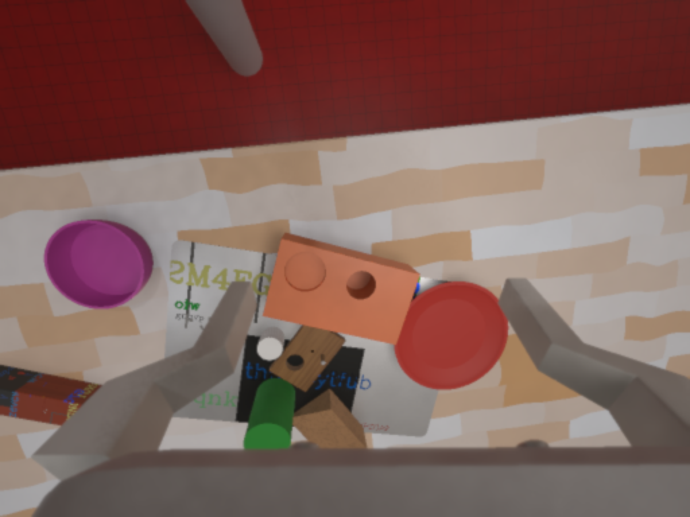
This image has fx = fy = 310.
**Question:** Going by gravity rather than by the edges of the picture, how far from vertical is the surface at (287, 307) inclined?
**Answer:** 90 degrees

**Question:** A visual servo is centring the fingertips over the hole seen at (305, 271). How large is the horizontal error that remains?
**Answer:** 6cm

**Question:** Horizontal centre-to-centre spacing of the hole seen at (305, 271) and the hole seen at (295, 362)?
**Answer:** 12cm

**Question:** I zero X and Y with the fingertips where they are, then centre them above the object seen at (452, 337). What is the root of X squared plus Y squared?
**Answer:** 20cm

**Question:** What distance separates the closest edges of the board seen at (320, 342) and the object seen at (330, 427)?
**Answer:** 2cm

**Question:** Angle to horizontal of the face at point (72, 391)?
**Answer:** 90 degrees

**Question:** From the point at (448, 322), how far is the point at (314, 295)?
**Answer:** 17cm

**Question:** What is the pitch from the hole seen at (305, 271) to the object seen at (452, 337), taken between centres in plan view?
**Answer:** 20cm

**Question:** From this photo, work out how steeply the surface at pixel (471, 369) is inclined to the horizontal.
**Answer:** 20 degrees

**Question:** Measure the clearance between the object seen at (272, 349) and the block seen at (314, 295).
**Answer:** 3cm

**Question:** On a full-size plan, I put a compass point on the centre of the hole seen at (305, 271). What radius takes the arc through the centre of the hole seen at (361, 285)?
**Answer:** 6cm

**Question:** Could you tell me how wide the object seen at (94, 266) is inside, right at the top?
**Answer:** 8cm

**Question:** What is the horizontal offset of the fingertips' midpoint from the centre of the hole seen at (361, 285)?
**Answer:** 7cm

